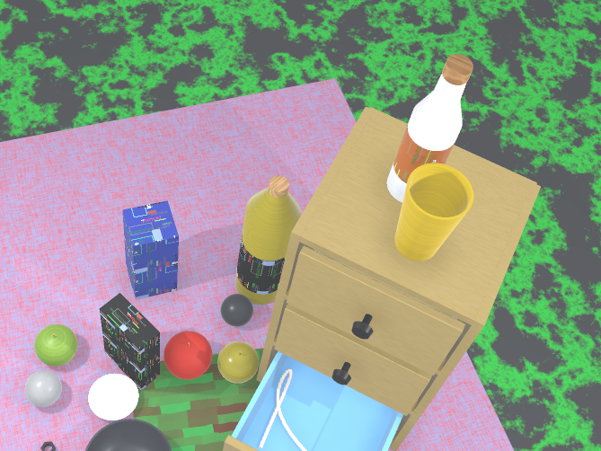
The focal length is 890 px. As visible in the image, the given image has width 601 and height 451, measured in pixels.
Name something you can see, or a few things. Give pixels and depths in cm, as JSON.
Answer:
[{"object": "ball", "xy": [43, 388], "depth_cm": 138.0}, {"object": "box", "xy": [151, 249], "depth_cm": 141.4}, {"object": "cup", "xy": [437, 199], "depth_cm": 108.0}]

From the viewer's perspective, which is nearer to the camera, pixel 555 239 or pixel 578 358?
pixel 578 358

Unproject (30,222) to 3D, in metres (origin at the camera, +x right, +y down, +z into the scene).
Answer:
(-0.484, -0.006, 1.595)

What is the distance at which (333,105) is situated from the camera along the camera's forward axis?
1835 millimetres

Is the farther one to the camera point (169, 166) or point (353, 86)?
point (353, 86)

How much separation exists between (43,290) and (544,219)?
1.519 meters

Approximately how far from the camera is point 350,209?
1125 millimetres

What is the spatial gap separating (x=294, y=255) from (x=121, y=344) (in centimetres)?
38.8

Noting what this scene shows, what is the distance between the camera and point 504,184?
1.179 m

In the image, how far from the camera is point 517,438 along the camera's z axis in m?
2.166

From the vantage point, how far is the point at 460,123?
3.382ft

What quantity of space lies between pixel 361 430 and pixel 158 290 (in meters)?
0.419

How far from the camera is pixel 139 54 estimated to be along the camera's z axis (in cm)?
265.7

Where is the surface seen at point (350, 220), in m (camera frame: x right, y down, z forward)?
(0.063, -0.006, 1.117)

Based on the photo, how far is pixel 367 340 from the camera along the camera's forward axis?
1193mm

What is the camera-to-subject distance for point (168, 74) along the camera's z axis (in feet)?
8.633

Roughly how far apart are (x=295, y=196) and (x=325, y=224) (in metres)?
0.597
